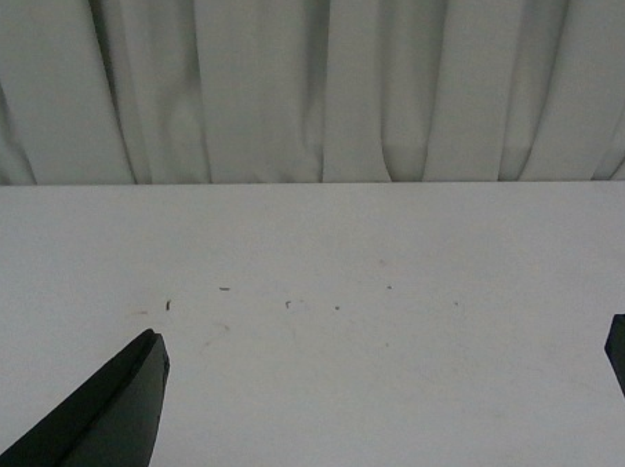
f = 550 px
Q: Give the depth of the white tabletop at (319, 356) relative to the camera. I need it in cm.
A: Depth: 44.5 cm.
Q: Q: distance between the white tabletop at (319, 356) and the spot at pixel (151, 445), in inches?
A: The distance is about 13.9 in.
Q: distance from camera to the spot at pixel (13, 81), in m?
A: Its depth is about 0.565 m.
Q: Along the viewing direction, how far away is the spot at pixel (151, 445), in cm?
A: It's roughly 9.7 cm from the lens.
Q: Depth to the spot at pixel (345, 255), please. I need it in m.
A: The spot at pixel (345, 255) sits about 0.569 m away.
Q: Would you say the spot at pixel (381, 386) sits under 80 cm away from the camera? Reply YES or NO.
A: YES
